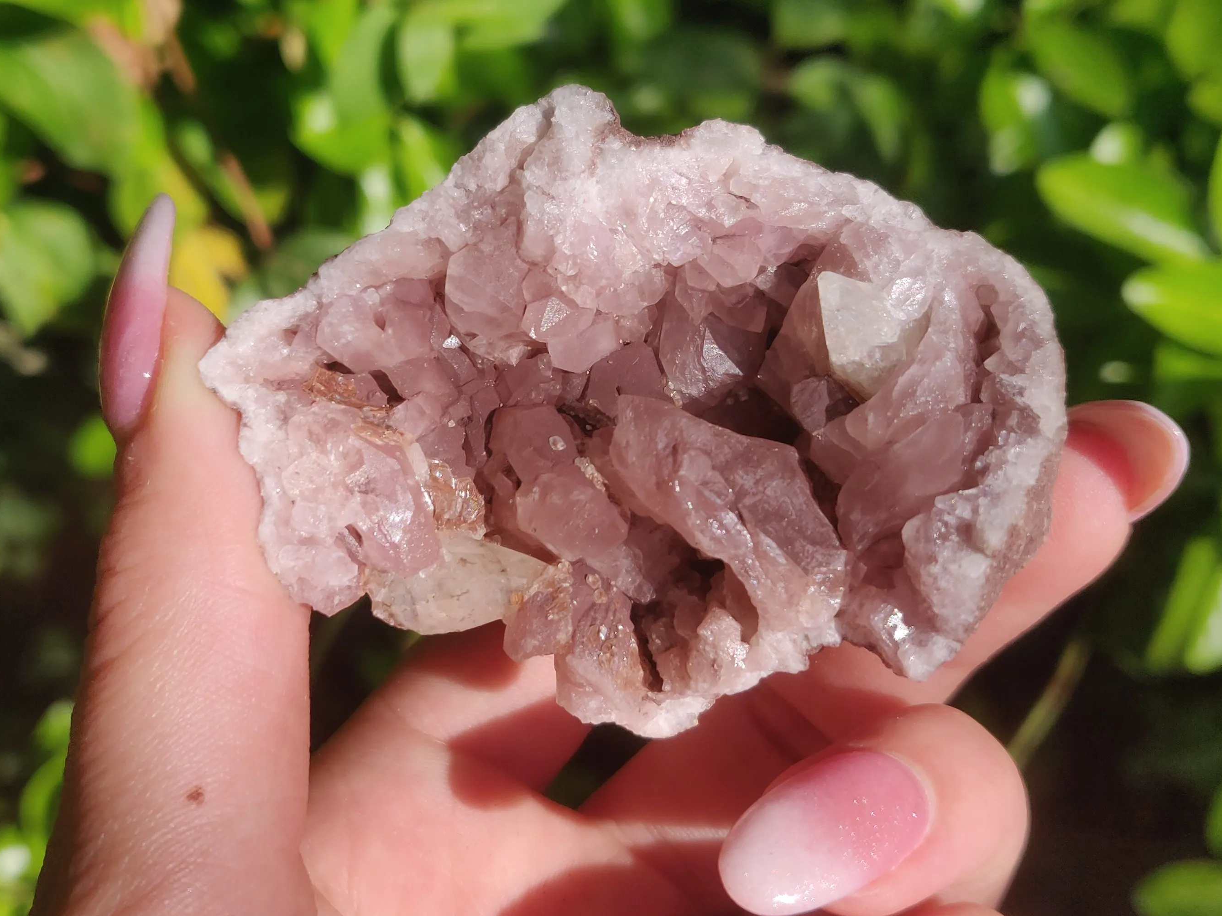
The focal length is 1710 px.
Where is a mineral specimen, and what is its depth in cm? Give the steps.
Position in the image: (656, 414)
Endpoints: (209, 382), (1060, 433)
Size in pixels = √((1060 − 209)² + (433 − 382)²) = 853 px
Actual size ≈ 7.5 cm
Distance from the camera = focal length × actual size ÷ size in pixels = 1710 × 7.5 ÷ 853 = 15.0 cm
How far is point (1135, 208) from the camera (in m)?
0.187
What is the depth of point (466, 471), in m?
0.160
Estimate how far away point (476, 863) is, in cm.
18.9
